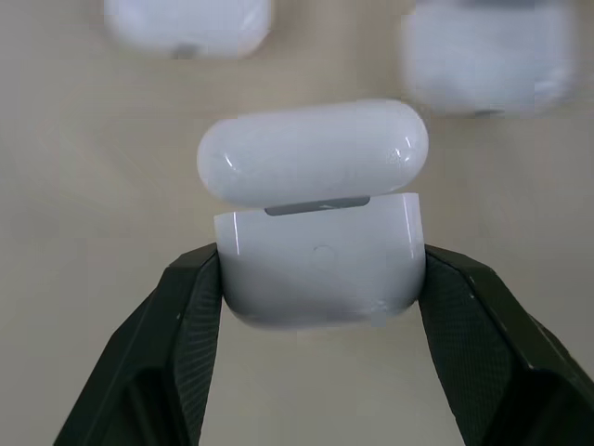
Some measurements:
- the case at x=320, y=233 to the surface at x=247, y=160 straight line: 2 centimeters.
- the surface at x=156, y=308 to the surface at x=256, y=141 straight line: 4 centimeters.
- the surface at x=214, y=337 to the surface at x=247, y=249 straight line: 2 centimeters.
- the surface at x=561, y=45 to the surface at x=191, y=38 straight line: 12 centimeters.
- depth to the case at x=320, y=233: 8 centimeters.
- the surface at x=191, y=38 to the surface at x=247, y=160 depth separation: 5 centimeters.
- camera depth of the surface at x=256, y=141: 8 centimeters.
